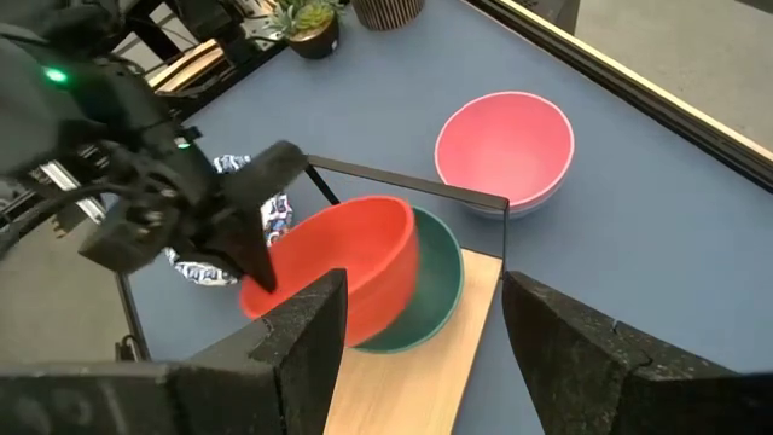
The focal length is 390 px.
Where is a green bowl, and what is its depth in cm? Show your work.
Pixel: (437, 286)
Endpoints: (396, 351), (447, 226)
Apparent size = √((447 − 396)² + (351 − 226)²) = 135 px
Actual size ≈ 12.4 cm
Distance from the camera = focal length × actual size ÷ apparent size = 390 × 12.4 ÷ 135 = 35.8 cm
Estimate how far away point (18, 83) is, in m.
0.194
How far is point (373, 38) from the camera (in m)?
0.687
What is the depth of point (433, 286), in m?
0.378
